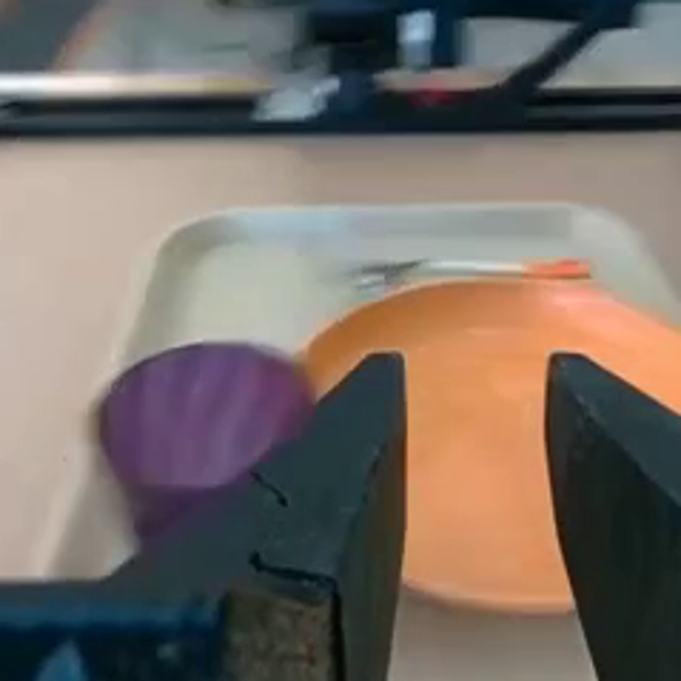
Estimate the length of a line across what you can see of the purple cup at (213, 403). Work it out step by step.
Real size: about 8.3 cm
Endpoints: (114, 472), (283, 355)
Apparent size = sqrt((283 - 114)^2 + (472 - 355)^2) = 206 px
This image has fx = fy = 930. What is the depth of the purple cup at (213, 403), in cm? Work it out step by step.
Distance = focal length * real size / apparent size = 930 * 8.3 / 206 = 37.5 cm
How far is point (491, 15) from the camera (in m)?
1.119
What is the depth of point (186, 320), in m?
0.611
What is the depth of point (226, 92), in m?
0.914
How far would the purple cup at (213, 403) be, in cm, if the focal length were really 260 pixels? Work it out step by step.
Distance = focal length * real size / apparent size = 260 * 8.3 / 206 = 10.5 cm
